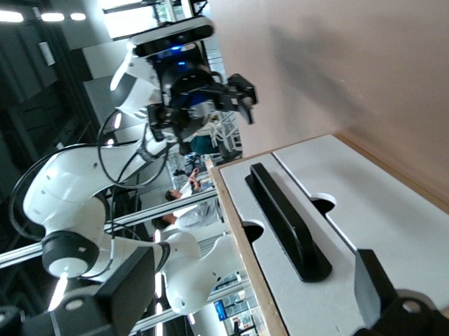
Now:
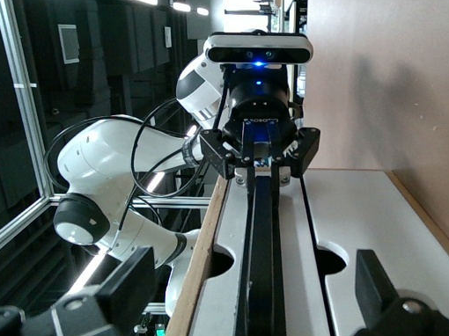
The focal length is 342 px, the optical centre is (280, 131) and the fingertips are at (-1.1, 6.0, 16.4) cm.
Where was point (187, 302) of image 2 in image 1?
[249, 258]
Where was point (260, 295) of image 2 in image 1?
[303, 231]
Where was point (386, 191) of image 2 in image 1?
[339, 148]
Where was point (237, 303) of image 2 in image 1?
[282, 246]
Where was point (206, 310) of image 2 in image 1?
[264, 258]
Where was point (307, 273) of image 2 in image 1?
[314, 215]
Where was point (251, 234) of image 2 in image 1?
[272, 200]
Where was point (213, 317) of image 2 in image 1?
[271, 259]
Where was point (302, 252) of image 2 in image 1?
[304, 205]
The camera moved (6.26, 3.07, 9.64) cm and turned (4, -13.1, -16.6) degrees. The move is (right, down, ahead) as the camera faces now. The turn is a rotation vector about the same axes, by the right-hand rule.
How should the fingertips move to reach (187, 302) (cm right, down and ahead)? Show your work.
In image 1: (249, 258)
Lens distortion: small
Without the rotation = (249, 258) rotated by (-4, 13.1, 16.6) degrees = (287, 281)
Disparity in x = 287 − 187 = 100 px
Pixels from centre = 287 − 280 = 7 px
Depth = (focal length × move right − pixels from centre × move ahead) ÷ disparity = (342 × 6.26 − 7 × 9.64) ÷ 100 = (2140.92 − 67.48) ÷ 100 = 2073.44 ÷ 100 = 20.7 cm
Right of the camera = (x − centre x) × depth ÷ focal length = (187 − 280) × 20.7 ÷ 342 = -5.6 cm
Down from the camera = (y − centre y) × depth ÷ focal length = (302 − 131) × 20.7 ÷ 342 = 10.3 cm
From the fingertips = (right, down, depth) − fingertips = (-5.6, 10.3, 20.7) − (-1.1, 6.0, 16.4) = (-4.5, 4.3, 4.3) cm
Between the fingers? no
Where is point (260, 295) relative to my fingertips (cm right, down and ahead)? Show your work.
In image 1: (303, 231)
Lens distortion: small
Without the rotation = (303, 231) rotated by (-4, 13.1, 16.6) degrees = (349, 275)
Disparity in x = 349 − 260 = 89 px
Pixels from centre = 349 − 280 = 69 px
Depth = (focal length × move right − pixels from centre × move ahead) ÷ disparity = (342 × 6.26 − 69 × 9.64) ÷ 89 = (2140.92 − 665.16) ÷ 89 = 1475.76 ÷ 89 = 16.6 cm
Right of the camera = (x − centre x) × depth ÷ focal length = (260 − 280) × 16.6 ÷ 342 = -1.0 cm
Down from the camera = (y − centre y) × depth ÷ focal length = (295 − 131) × 16.6 ÷ 342 = 8.0 cm
From the fingertips = (right, down, depth) − fingertips = (-1.0, 8.0, 16.6) − (-1.1, 6.0, 16.4) = (0.1, 2.0, 0.2) cm
Between the fingers? no
